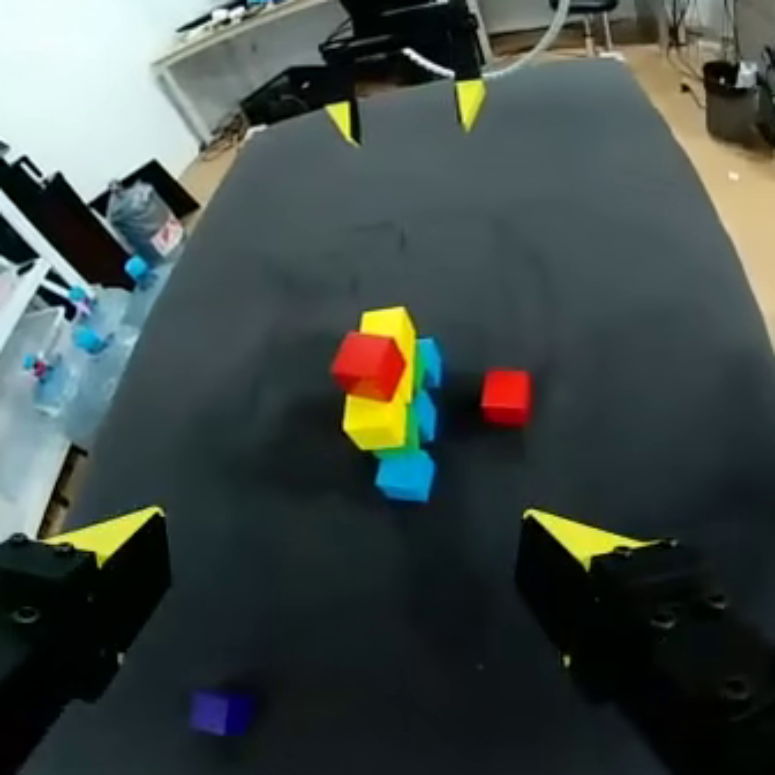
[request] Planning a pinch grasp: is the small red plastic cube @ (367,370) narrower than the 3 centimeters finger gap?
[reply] No.
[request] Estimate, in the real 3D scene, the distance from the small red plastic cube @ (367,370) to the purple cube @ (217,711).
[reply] 26.0 centimeters.
